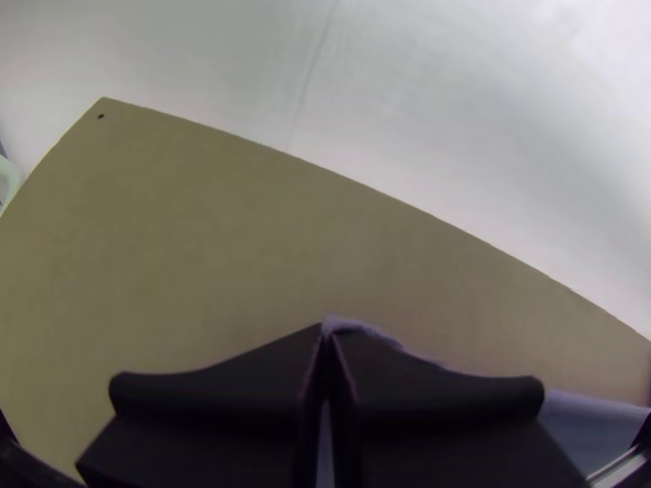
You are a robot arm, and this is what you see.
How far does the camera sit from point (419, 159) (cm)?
27.7 cm
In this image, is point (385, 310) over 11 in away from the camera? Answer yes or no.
no
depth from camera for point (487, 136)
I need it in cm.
23.7 cm
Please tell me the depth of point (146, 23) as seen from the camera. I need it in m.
0.192 m
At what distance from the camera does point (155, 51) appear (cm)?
21.8 cm
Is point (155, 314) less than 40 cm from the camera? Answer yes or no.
yes
